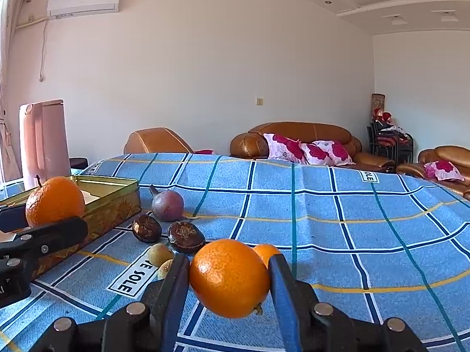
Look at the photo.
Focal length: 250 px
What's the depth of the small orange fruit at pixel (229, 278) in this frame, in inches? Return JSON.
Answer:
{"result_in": 4.1}
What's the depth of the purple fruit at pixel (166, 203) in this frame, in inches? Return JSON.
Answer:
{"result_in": 14.1}
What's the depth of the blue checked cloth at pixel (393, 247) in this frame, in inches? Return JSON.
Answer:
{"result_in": 10.7}
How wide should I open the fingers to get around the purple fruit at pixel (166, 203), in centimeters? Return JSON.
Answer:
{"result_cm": 4.9}
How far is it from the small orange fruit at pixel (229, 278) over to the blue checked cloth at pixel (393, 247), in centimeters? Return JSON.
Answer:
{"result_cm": 27.4}
